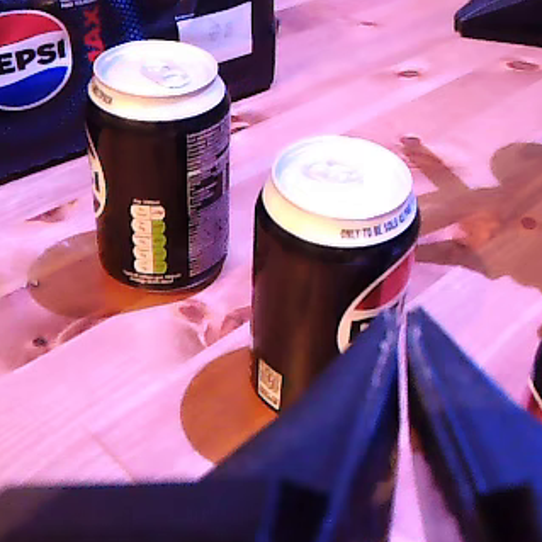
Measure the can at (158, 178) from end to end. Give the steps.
Real span ≈ 12.2 cm
Edges: (158, 41), (158, 289)
Apparent span = 289 − 41 = 248 px
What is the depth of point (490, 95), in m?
0.615
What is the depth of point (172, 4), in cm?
48.5
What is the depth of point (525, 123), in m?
0.584
